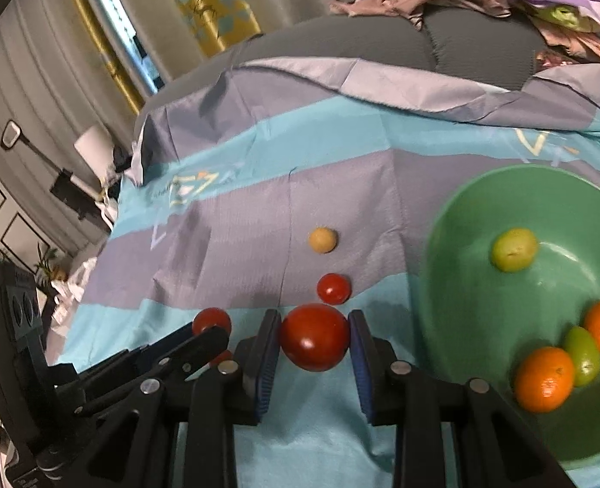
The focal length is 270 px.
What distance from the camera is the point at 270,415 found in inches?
6.30

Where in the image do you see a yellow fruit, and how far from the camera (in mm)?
(322, 240), 249 mm

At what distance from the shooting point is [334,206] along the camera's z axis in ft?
0.912

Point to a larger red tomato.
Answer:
(315, 336)

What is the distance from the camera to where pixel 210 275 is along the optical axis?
11.96 inches

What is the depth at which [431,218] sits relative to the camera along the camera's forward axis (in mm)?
208

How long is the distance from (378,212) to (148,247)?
0.376m

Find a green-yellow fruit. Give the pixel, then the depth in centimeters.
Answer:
(514,248), 15.4 centimeters

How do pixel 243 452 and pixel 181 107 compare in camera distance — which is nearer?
pixel 243 452

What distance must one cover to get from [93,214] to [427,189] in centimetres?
155.0

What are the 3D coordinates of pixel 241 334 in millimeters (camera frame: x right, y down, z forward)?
(-56, 85, 237)

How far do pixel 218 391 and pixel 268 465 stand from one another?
0.411ft

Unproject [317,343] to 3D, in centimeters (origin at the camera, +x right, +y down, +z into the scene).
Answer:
(0.7, 4.0, 10.0)

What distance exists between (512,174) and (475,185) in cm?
3.9

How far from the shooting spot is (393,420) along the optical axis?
0.061 meters

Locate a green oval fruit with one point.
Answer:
[583, 355]

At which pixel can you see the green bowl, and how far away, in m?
[453,297], 0.172 m

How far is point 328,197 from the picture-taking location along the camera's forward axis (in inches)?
11.23

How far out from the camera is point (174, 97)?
0.513 meters

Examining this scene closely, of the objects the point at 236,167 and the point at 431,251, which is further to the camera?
the point at 236,167

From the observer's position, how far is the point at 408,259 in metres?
0.186

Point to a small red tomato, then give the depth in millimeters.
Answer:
[334, 288], 209 millimeters

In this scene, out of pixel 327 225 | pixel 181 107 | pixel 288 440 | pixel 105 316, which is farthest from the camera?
pixel 181 107
